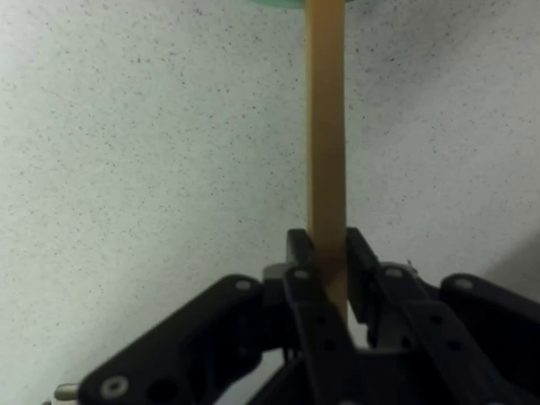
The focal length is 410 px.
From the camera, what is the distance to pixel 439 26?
0.998ft

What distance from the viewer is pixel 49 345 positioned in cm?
41.9

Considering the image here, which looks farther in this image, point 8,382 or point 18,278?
point 8,382

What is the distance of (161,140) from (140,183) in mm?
43

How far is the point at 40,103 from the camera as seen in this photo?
0.277 metres

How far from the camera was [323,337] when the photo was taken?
9.3 cm

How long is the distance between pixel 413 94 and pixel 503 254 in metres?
0.244

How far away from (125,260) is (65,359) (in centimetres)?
16.1

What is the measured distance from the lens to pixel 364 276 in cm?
13.6

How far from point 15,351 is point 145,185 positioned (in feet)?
0.821

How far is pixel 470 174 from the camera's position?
15.46 inches

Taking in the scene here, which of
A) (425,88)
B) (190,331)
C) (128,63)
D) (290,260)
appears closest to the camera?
(190,331)

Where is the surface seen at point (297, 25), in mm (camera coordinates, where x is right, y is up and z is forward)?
(18, 121, 283)

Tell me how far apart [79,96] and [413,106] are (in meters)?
0.254

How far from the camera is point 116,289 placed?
39.1 centimetres

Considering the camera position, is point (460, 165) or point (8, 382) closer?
point (460, 165)

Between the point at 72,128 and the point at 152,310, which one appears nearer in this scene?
the point at 72,128

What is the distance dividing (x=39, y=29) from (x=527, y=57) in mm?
353

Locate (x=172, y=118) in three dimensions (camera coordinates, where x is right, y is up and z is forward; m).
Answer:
(-0.072, 0.062, 0.303)

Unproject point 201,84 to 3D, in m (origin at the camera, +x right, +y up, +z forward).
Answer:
(-0.049, 0.084, 0.293)

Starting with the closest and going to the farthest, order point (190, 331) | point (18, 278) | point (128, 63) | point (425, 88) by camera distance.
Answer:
point (190, 331), point (128, 63), point (425, 88), point (18, 278)

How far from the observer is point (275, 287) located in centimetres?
12.9

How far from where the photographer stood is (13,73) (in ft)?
0.861
